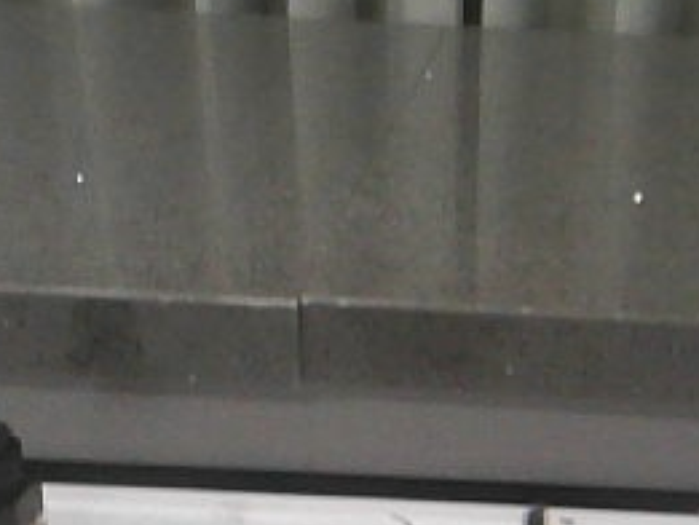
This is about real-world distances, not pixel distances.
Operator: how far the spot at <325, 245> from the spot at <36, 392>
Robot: 0.142 m
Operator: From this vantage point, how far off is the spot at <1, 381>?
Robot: 0.593 m
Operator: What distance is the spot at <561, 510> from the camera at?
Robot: 0.571 m
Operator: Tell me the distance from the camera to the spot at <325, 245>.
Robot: 0.614 m
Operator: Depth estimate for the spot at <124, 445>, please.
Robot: 0.604 m
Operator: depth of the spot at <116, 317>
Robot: 0.562 m
